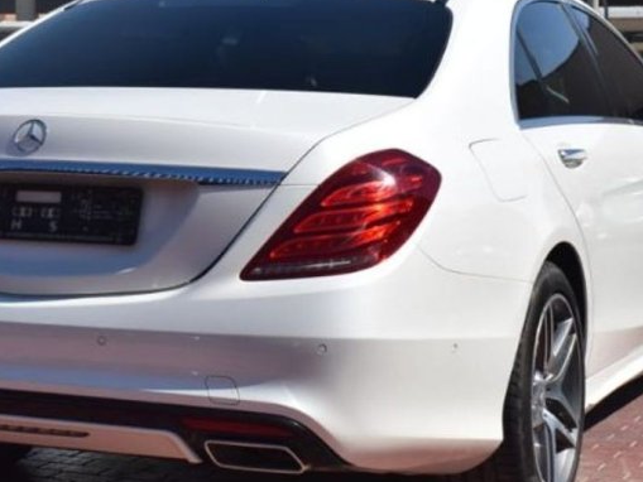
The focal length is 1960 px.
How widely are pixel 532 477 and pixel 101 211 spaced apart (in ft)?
4.68

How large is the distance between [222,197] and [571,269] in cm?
145

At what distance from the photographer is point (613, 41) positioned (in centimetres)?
700

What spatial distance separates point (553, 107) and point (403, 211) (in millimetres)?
1340

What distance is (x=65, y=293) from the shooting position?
4.62m

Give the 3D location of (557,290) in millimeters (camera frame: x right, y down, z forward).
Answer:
(642, 135, 5411)

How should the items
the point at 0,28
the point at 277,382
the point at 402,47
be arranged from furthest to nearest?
the point at 0,28, the point at 402,47, the point at 277,382

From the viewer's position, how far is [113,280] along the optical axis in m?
4.58

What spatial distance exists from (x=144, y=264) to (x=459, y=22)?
53.9 inches

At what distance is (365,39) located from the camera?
5.36 metres

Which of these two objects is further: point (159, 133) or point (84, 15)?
point (84, 15)

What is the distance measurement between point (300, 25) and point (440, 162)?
83 cm

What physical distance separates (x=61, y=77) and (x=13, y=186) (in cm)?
65

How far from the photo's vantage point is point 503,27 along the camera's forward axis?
18.5 ft

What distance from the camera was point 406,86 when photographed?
200 inches

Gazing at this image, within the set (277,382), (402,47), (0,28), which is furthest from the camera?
(0,28)

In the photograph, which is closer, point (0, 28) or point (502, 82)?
point (502, 82)

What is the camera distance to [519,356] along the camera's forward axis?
509cm

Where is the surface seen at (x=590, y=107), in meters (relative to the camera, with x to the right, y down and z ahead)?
(0.85, -0.42, 6.27)

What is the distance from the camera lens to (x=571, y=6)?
6.59 metres

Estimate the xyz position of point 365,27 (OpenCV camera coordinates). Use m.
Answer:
(0.12, -0.59, 5.44)

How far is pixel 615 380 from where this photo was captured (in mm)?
6224
